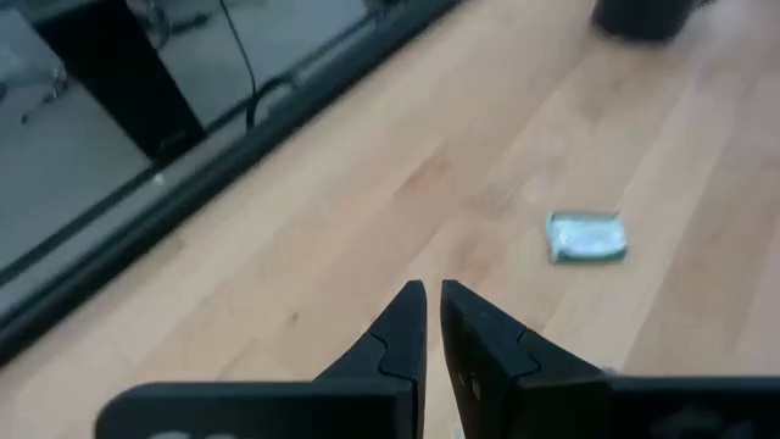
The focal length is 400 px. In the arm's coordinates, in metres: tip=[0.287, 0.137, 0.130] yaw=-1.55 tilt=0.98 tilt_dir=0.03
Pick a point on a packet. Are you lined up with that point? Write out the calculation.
Packet: at (586, 235)
Where the gripper would land if it went straight down: (417, 403)
Gap right in the picture ≈ 0.123 m
Gap up in the picture ≈ 0.107 m
Picture right, in the arm's axes = (cos(yaw), sin(yaw)) = (cos(-1.55), sin(-1.55)) = (0.021, -1.000)
Picture up, in the arm's axes = (-sin(yaw), cos(yaw)) = (1.000, 0.021)
Move = gap right × picture right + gap up × picture up = 0.123 × (0.021, -1.000) + 0.107 × (1.000, 0.021) = (0.110, -0.121) m
New position = tip + move = (0.287, 0.137) + (0.110, -0.121) = (0.397, 0.016) m
Length of the move = √(0.110² + (-0.121)²) = 0.164 m
Lined up (within 0.02 m)? 0.164 ≥ 0.02, so no
